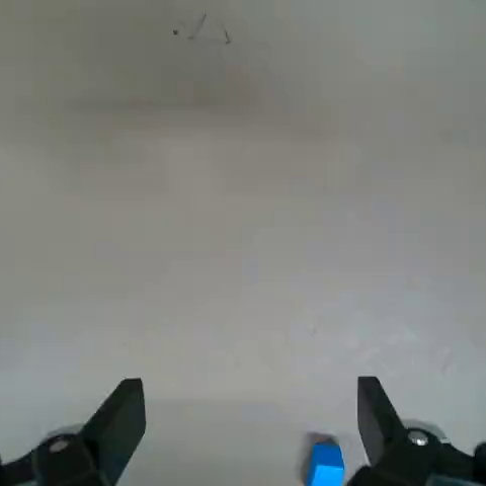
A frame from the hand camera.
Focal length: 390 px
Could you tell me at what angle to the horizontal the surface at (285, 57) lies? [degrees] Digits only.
0

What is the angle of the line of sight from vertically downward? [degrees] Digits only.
16

